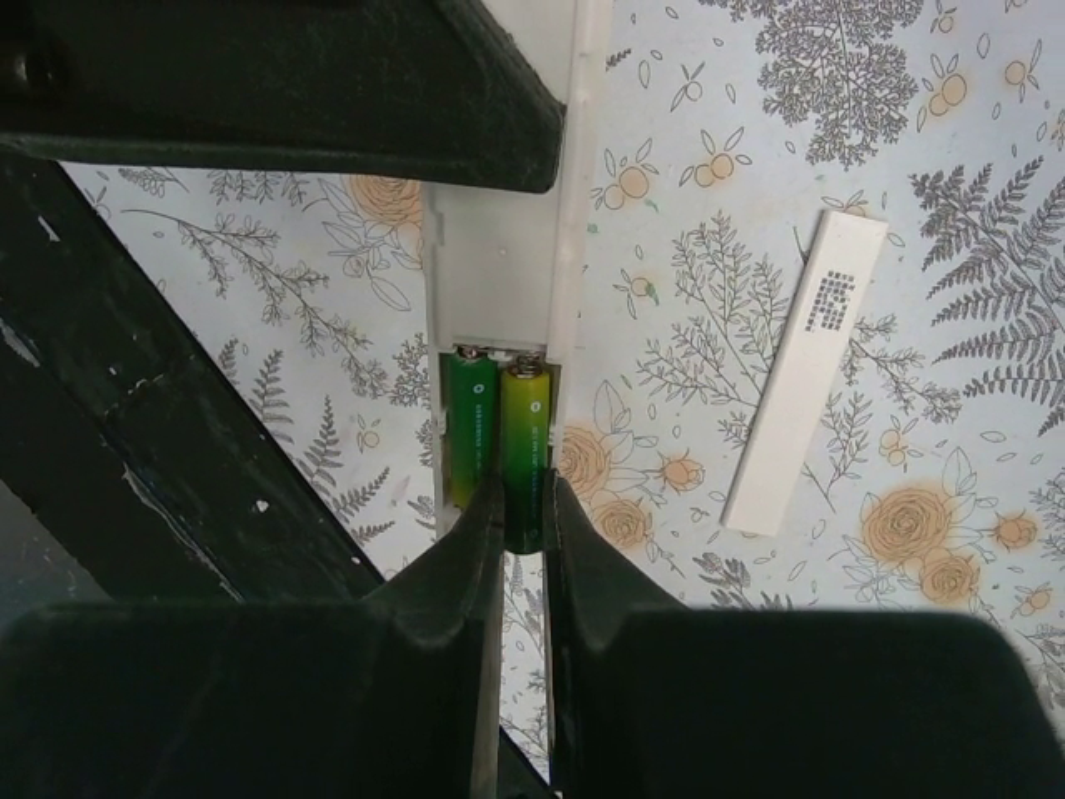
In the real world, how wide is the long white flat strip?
0.028 metres.
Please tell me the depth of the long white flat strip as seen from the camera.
0.291 metres.
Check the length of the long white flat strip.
0.151 metres.
